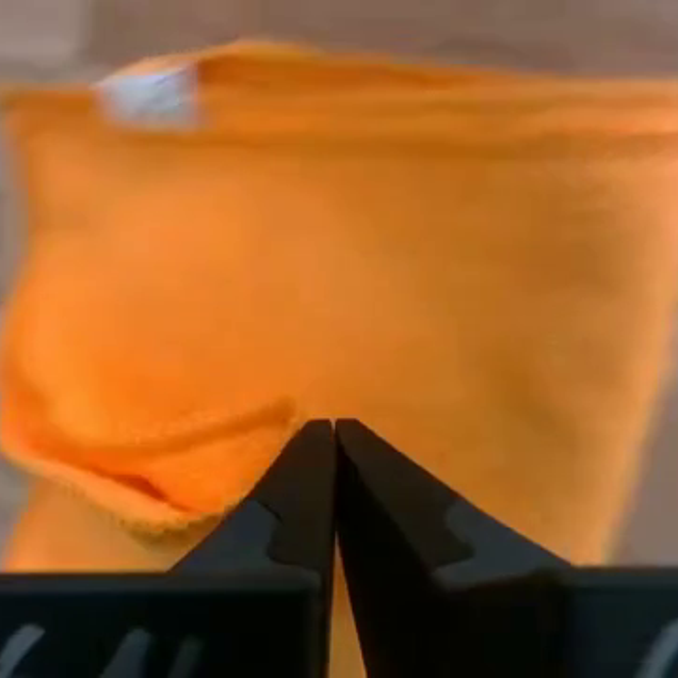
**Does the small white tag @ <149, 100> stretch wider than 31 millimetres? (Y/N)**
N

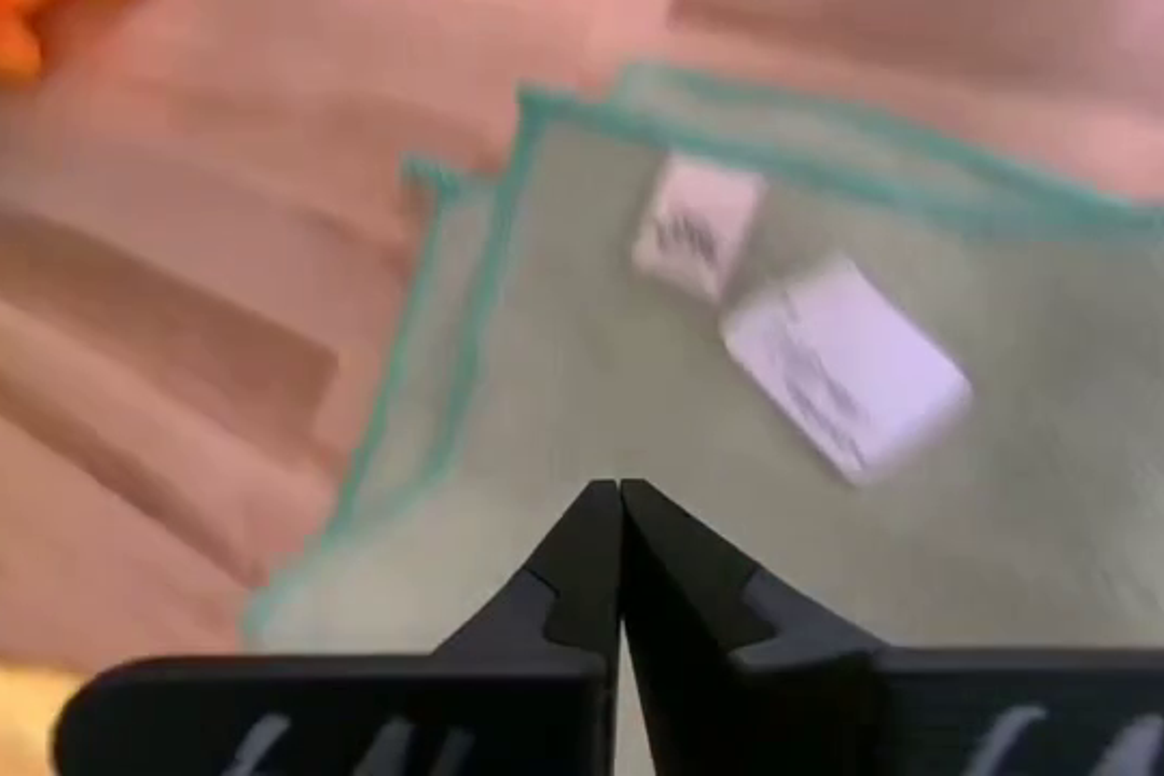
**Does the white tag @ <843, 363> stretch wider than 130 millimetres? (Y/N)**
N

